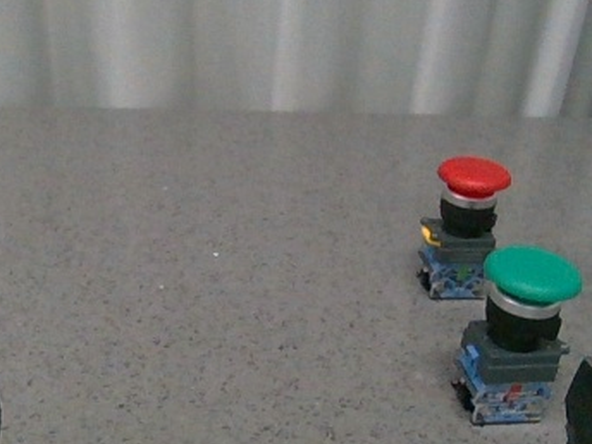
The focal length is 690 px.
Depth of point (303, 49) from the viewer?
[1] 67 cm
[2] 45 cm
1
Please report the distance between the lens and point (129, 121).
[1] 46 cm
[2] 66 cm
2
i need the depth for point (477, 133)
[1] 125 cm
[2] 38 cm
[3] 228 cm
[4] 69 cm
4
